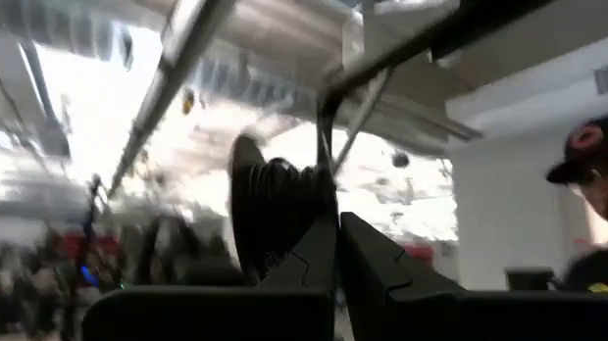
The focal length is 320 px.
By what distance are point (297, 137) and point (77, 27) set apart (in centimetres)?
230.5

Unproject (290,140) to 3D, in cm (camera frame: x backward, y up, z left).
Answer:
(-383.2, 36.0, 15.9)

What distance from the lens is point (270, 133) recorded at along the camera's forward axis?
3.929 m

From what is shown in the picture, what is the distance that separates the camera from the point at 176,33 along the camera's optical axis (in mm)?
1488

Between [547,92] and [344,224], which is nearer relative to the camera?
[344,224]

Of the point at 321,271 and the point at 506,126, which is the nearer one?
the point at 321,271

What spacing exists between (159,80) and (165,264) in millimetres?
1910

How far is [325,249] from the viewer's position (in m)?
0.075

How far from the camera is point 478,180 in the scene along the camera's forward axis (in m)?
3.497

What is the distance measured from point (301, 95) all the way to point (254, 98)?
419mm

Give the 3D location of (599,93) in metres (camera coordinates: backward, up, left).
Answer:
(-2.730, 0.670, -2.572)

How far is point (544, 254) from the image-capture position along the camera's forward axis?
2955 millimetres

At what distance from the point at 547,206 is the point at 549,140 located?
0.629 meters

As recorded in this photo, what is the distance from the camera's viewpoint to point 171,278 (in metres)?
0.249

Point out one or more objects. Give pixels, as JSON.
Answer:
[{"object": "thin strand", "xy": [324, 120]}]

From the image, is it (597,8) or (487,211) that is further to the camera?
(487,211)

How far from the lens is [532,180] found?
10.177 ft

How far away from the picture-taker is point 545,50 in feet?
9.382
